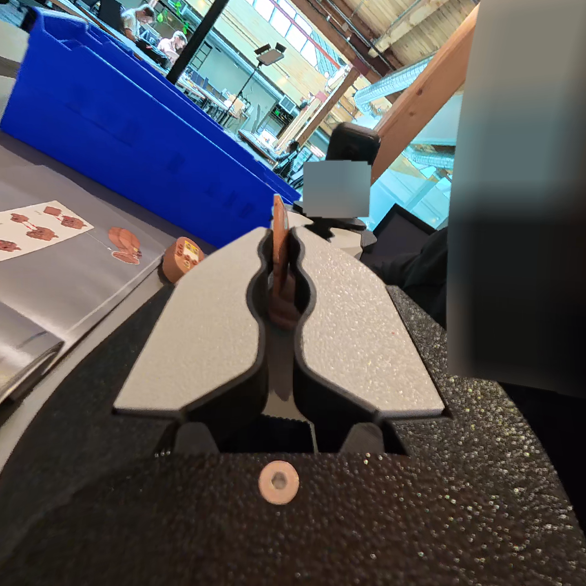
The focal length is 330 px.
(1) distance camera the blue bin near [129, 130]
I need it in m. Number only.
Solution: 0.284
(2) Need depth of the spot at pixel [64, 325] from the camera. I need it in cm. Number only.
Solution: 16.5
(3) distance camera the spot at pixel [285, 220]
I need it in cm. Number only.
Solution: 13.4
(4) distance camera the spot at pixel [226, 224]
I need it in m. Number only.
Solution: 0.390
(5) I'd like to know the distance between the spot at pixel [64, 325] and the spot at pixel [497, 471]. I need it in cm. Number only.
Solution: 18.4
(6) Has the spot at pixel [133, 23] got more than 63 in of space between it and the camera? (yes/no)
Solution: yes
